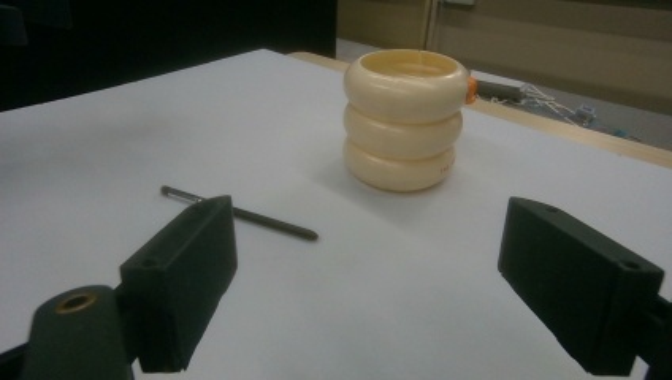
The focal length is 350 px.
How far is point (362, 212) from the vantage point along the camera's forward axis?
0.278 m

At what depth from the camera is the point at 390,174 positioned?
28.1 cm

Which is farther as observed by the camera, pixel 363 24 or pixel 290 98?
pixel 363 24

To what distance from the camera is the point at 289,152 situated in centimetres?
35.3

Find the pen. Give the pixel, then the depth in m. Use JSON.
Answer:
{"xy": [254, 216], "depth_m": 0.268}

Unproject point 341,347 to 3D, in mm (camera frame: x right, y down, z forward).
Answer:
(4, 87, 189)

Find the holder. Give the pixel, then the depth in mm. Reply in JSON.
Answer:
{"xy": [404, 119], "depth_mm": 252}

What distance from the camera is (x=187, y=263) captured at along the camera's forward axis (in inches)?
2.78

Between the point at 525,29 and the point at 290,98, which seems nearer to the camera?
the point at 290,98

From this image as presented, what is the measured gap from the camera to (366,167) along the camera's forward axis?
290mm

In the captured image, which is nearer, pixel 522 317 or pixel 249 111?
pixel 522 317

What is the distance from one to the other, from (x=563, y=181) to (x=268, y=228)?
0.885 ft

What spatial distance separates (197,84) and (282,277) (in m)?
0.393

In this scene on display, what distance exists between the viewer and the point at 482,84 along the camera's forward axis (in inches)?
84.73

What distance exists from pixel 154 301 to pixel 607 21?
1.600 metres

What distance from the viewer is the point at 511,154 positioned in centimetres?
35.2

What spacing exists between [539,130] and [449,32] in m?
1.320

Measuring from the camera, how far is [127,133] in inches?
15.25

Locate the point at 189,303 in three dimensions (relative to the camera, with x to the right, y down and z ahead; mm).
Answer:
(-30, 23, 71)
